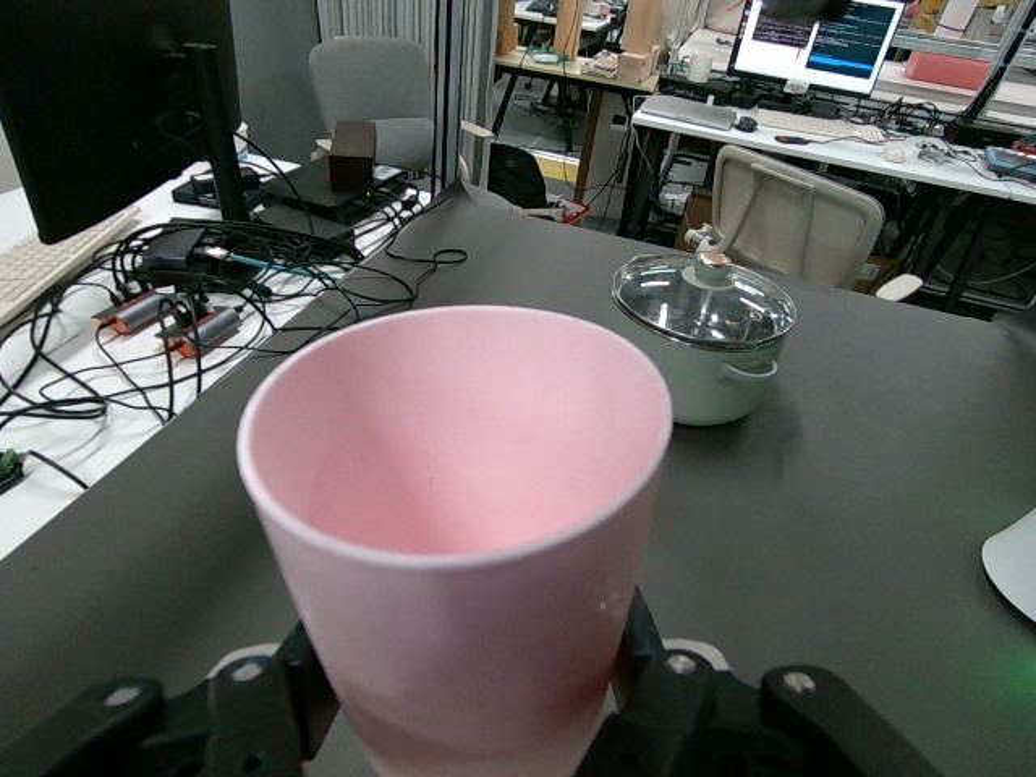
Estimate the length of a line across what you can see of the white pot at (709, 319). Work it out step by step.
True size ≈ 21.2 cm
Opposite edges: (704, 256), (704, 424)
Apparent size = 424 − 256 = 168 px
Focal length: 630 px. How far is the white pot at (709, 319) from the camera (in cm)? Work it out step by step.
Distance from the camera = focal length × true size ÷ apparent size = 630 × 21.2 ÷ 168 = 79.5 cm
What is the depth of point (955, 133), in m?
2.29
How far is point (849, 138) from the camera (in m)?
2.18
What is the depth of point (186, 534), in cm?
61.6
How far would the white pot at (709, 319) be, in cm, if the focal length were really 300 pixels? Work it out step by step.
Distance from the camera = focal length × true size ÷ apparent size = 300 × 21.2 ÷ 168 = 37.9 cm
